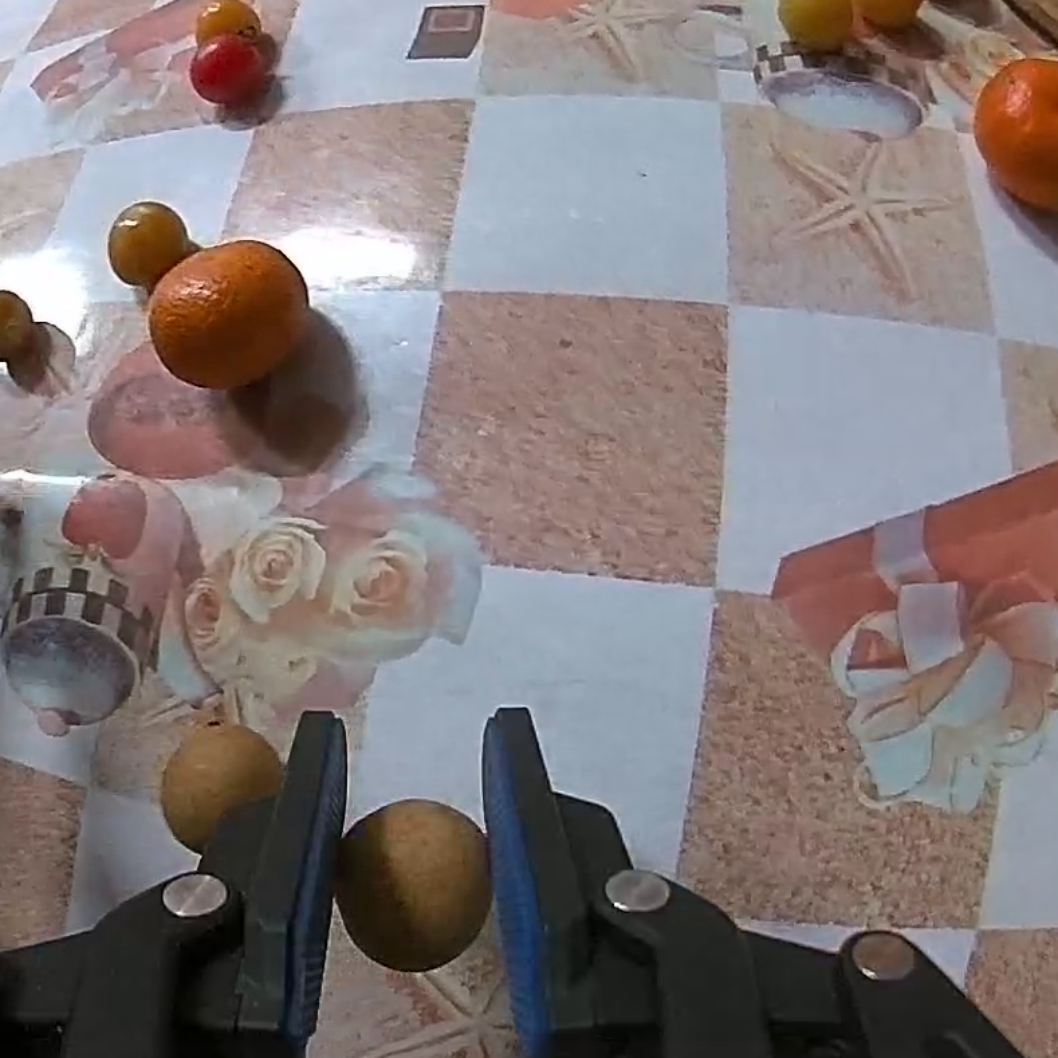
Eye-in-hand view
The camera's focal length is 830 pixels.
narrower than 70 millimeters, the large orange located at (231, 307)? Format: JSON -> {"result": true}
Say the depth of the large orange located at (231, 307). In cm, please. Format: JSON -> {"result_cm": 16.7}
